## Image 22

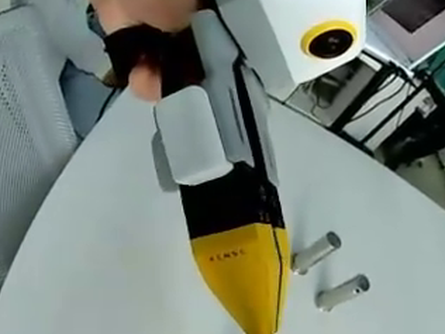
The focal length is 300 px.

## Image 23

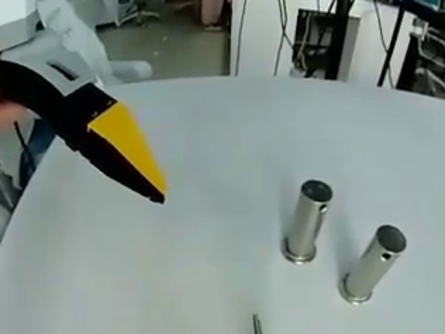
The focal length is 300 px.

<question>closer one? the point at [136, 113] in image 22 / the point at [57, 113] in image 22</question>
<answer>Looks like the point at [57, 113] in image 22.</answer>
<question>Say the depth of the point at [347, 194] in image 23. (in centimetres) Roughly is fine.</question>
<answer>The point at [347, 194] in image 23 sits about 26 cm away.</answer>
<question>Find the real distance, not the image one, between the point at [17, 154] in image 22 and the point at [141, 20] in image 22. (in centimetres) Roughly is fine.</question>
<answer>roughly 19 cm</answer>
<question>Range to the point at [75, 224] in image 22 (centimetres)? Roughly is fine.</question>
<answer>About 25 cm.</answer>
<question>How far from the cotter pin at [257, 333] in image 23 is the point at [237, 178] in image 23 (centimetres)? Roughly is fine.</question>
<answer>approx 14 cm</answer>
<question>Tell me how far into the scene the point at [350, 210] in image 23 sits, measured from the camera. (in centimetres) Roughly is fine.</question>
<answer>That's 24 cm.</answer>
